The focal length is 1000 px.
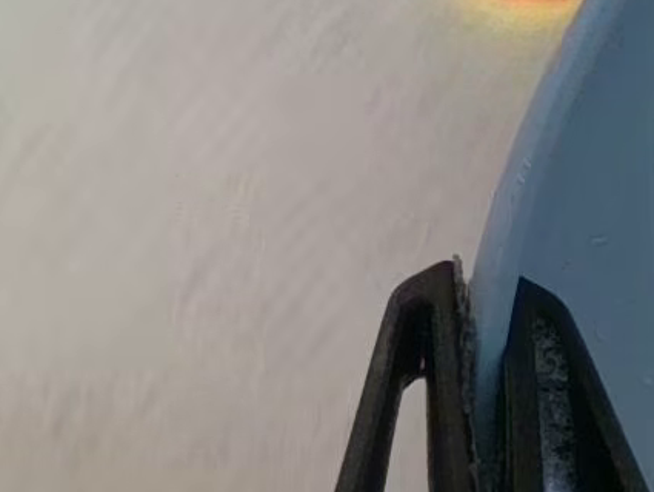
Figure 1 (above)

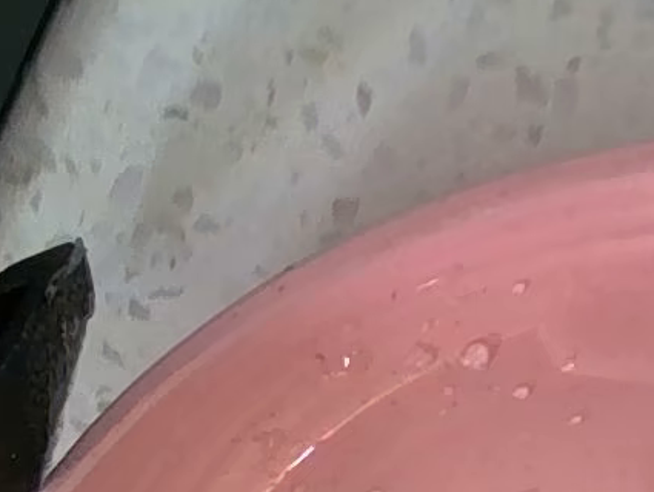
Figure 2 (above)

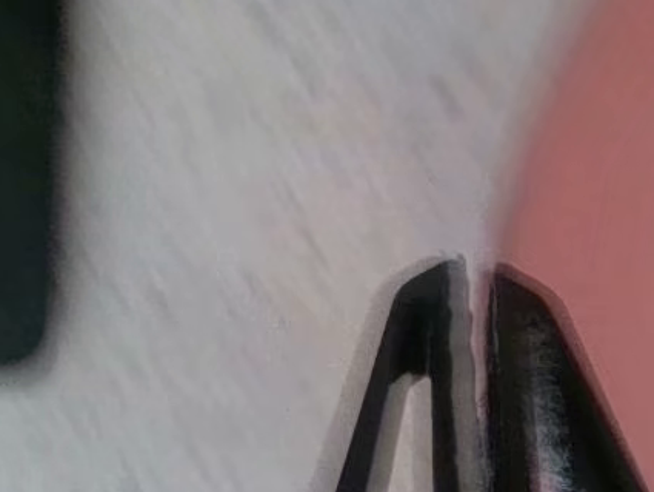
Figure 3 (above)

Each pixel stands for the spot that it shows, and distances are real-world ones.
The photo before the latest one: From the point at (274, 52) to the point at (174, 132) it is 17 millimeters.
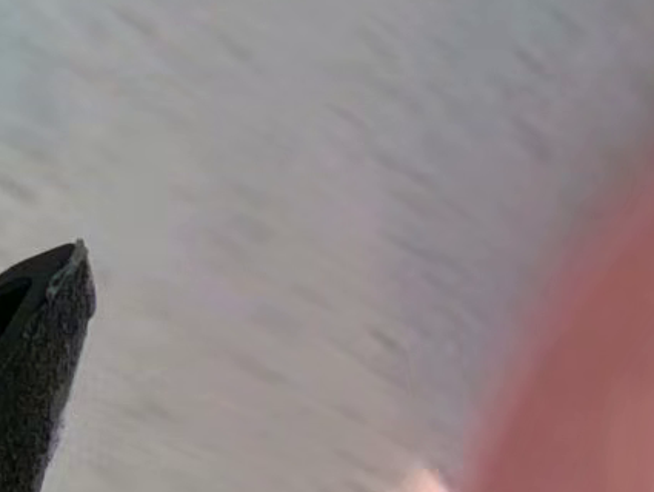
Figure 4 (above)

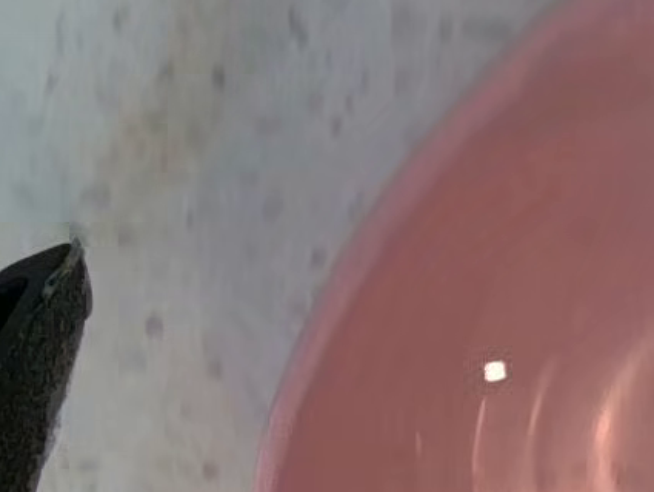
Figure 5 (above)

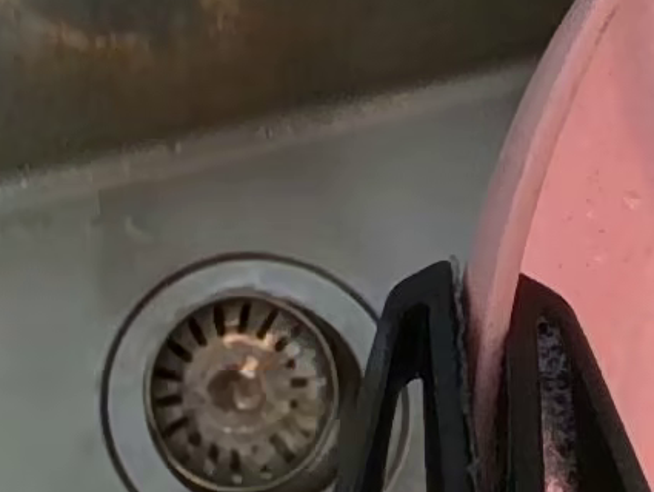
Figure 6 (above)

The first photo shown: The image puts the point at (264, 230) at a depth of 277 millimeters.
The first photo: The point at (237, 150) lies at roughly 282 millimeters from the camera.
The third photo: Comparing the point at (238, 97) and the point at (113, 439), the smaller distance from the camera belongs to the point at (238, 97).
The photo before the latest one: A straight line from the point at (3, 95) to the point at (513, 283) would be 71 millimeters long.
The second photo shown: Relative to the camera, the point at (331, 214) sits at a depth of 133 millimeters.
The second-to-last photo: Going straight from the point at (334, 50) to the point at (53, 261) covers 43 millimeters.
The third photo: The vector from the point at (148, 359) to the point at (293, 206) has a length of 38 millimeters.
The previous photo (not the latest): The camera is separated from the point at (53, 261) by 120 millimeters.
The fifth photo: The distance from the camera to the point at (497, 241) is 136 millimeters.
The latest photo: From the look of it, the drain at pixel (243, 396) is 367 millimeters from the camera.
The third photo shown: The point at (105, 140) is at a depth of 158 millimeters.
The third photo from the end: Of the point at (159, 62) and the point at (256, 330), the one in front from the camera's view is the point at (159, 62).
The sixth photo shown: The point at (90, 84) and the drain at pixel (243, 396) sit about 120 millimeters from each other.
